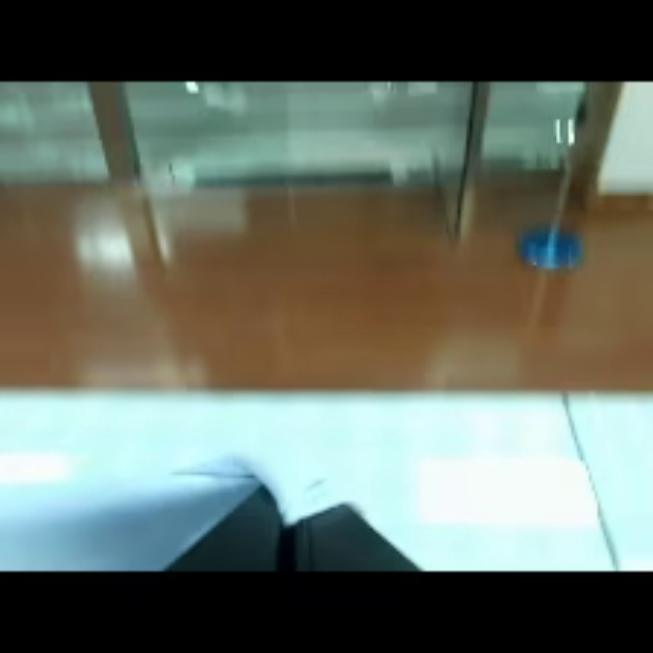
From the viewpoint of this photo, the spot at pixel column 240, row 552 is 0.139 meters away.
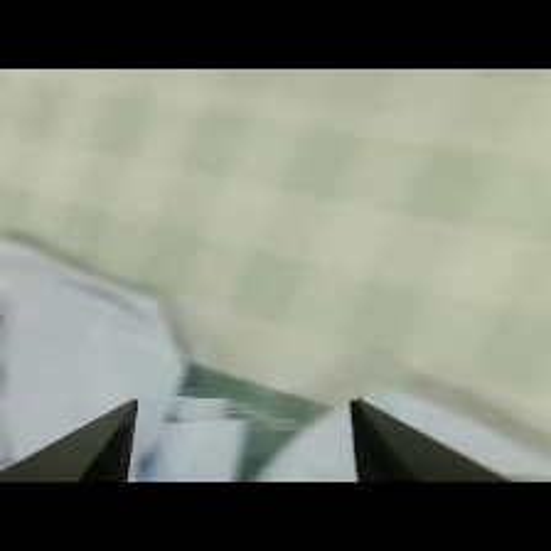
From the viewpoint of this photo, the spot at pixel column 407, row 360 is 0.328 meters away.
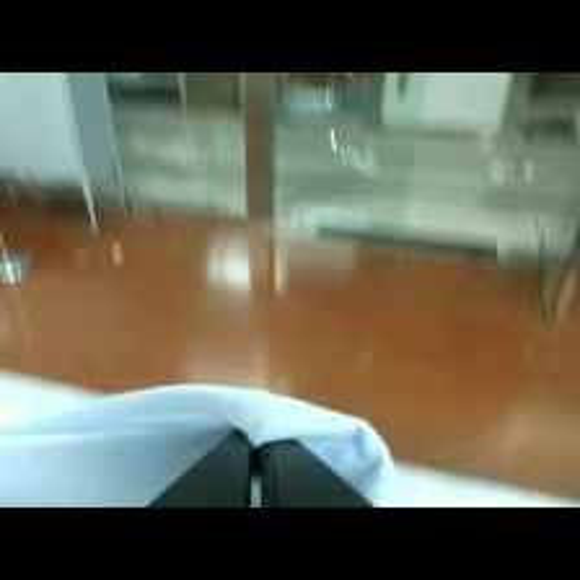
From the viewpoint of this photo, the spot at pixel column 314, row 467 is 0.155 meters away.
